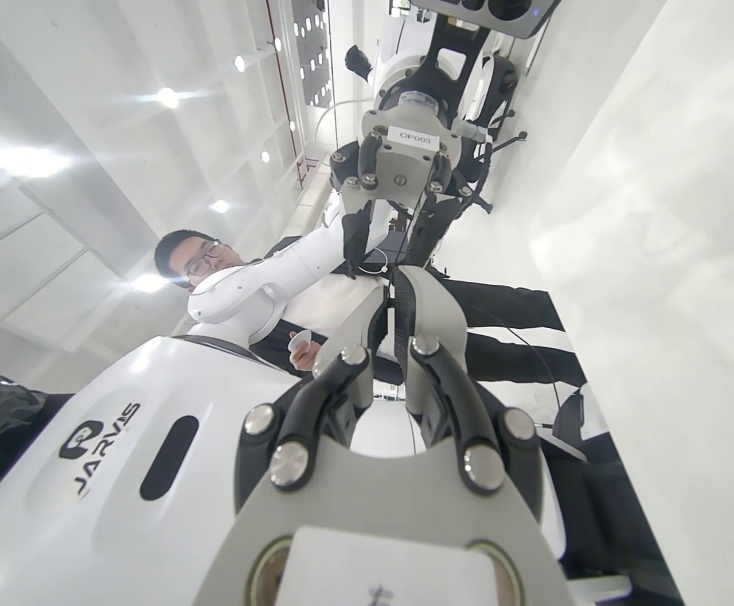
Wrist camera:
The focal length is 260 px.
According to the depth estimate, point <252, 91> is 4.80 meters from the camera.
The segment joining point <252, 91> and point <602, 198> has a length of 6.33 meters.
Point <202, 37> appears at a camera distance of 3.80 meters.
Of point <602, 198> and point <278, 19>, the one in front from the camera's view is point <602, 198>.
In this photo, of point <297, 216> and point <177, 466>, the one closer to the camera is point <177, 466>.
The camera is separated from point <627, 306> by 0.30 meters.
